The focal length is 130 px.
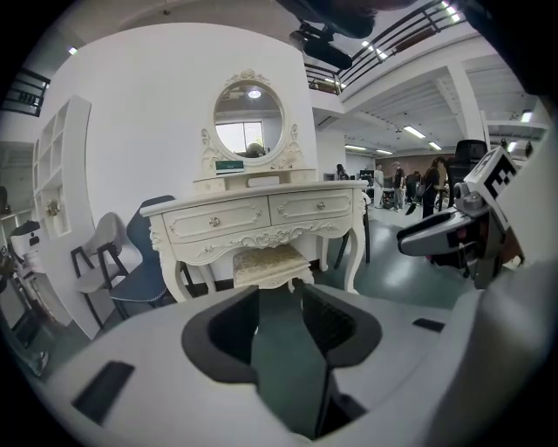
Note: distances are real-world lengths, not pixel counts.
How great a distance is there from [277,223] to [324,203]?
20.4cm

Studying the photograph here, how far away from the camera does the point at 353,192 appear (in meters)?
0.52

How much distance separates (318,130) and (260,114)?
2804 millimetres

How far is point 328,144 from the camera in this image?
9.430 feet

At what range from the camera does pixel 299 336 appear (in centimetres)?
55.4

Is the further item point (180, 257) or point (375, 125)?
point (375, 125)

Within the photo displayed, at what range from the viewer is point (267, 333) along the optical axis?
1.922 feet

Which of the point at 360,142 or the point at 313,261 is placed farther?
the point at 360,142

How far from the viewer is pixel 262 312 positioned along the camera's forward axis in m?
0.71

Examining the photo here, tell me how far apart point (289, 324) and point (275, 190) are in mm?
707

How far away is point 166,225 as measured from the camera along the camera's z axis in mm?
368

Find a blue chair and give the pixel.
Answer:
[144,263]

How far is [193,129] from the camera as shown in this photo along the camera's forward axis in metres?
0.58

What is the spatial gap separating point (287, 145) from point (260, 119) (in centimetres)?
23.4

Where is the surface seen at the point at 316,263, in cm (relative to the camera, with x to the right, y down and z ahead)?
(30.8, 33.2, 104.7)

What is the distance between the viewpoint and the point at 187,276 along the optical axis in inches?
29.03

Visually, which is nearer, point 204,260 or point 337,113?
point 204,260

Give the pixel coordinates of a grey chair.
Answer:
(97,249)

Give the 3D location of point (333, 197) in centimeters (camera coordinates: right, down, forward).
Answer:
(22.0, -10.4, 50.4)
